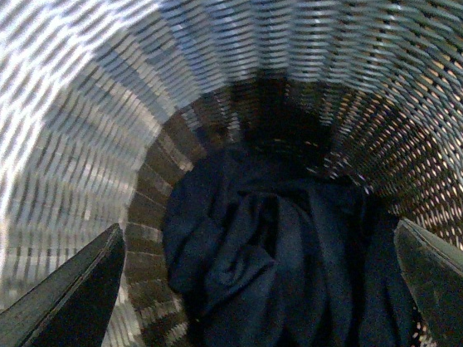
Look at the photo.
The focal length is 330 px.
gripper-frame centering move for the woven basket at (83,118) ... 124 mm to the left, 38 mm down.
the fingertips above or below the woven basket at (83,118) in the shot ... Below.
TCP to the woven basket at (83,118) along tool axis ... 172 mm.
